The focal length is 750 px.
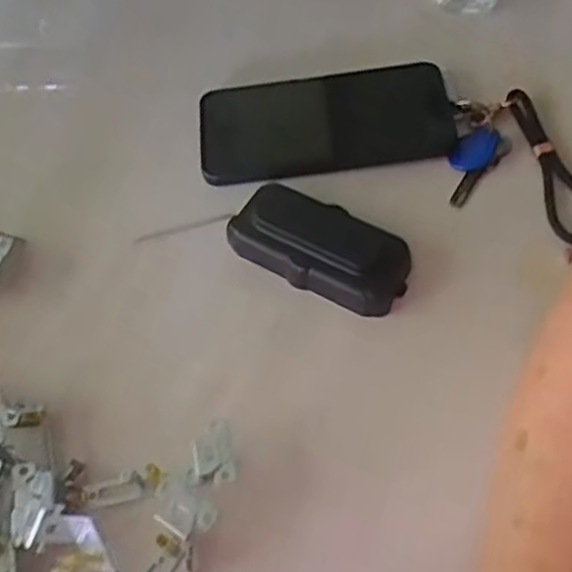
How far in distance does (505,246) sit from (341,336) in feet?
0.379

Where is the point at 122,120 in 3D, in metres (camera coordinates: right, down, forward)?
(-0.105, -0.107, 0.482)

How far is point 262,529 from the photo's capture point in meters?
0.374

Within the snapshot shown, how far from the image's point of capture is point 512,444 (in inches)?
13.08

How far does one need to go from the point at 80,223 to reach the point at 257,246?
0.383 feet

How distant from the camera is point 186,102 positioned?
50.7 centimetres

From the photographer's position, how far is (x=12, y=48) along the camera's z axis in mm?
449

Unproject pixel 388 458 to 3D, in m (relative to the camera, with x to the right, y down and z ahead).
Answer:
(0.053, 0.088, 0.385)

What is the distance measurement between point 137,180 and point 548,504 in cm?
30.9

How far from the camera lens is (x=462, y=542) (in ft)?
1.189

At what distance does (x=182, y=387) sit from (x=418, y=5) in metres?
0.349

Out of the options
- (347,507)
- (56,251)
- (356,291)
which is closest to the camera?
(347,507)

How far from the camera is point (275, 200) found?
45.0cm

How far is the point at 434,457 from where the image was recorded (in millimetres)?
381

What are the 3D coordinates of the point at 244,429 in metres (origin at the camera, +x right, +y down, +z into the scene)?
(-0.021, 0.075, 0.398)

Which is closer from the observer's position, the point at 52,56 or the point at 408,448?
the point at 408,448

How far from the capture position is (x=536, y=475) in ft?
1.035

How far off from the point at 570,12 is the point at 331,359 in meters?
0.363

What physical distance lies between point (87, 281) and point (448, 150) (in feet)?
0.800

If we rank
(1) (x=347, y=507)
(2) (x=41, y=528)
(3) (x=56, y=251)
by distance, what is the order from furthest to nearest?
(3) (x=56, y=251), (1) (x=347, y=507), (2) (x=41, y=528)

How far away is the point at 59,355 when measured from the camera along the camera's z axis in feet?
1.435

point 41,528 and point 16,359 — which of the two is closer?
point 41,528
